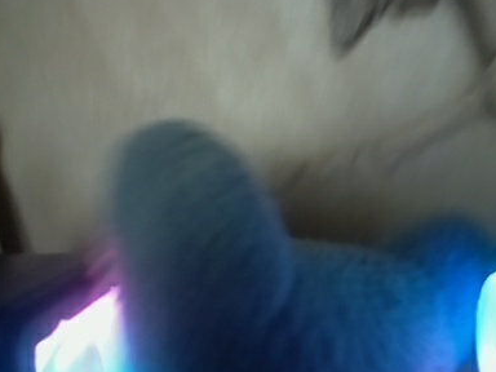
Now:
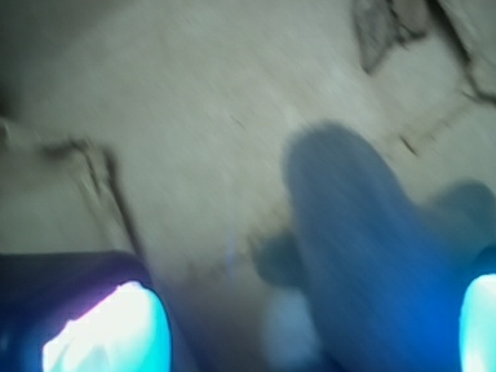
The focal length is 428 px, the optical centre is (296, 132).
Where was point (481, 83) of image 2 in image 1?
out of view
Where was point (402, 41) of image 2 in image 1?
[397, 11]
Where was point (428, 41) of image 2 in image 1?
[433, 16]
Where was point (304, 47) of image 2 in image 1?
[253, 5]
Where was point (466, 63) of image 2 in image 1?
[491, 57]
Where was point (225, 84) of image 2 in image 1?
[140, 49]
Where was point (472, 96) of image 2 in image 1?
[482, 106]
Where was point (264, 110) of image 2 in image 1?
[187, 91]
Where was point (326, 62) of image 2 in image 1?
[281, 31]
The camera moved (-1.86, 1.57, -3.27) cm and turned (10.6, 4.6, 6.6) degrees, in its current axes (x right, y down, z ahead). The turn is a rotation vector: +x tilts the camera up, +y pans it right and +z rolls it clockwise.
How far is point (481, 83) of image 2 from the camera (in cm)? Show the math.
In image 1: out of view, so can't triangulate
Depth by eye ≈ 10.9 cm
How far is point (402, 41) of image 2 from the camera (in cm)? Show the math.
In image 1: (397, 11)
Lens distortion: small
Corrected for the turn = (397, 11) rotated by (-10.6, -4.6, -6.6) degrees = (349, 86)
Parallax in x = 349 − 402 = -53 px
Pixels from centre = 349 − 296 = 53 px
Depth = (focal length × move right − pixels from centre × move ahead) / parallax = (428 × (-1.86) − 53 × (-3.27)) / (-53) = (-796.08 − (-173.31)) / (-53) = -622.77 / (-53) = 11.8 cm
